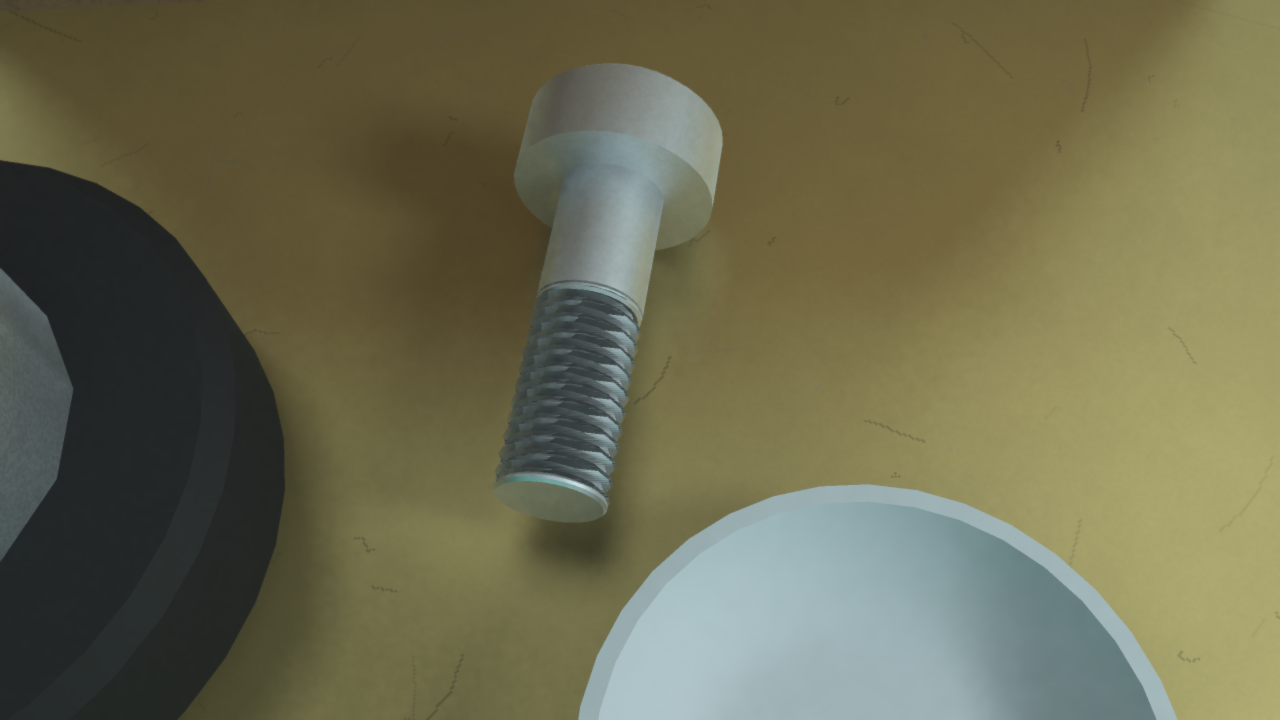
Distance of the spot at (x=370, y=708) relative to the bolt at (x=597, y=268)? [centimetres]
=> 8.4 cm
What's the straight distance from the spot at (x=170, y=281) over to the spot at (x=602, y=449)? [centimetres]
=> 7.7 cm
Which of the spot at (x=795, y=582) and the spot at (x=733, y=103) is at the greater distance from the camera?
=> the spot at (x=733, y=103)
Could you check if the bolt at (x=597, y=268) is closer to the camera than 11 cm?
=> no
